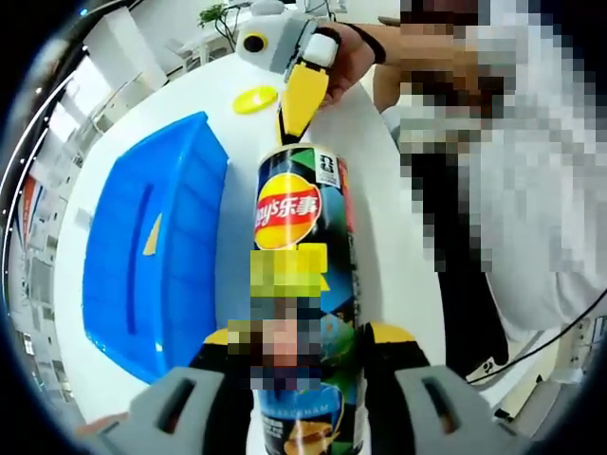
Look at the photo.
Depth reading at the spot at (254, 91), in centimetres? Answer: 25.1 cm.
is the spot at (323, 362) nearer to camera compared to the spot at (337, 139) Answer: Yes.
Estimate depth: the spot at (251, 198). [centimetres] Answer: 18.9 cm.
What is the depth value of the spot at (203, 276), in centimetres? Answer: 15.1 cm.
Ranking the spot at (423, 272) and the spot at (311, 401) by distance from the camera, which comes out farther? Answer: The spot at (423, 272).
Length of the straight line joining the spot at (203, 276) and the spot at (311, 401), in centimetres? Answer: 13.0 cm.
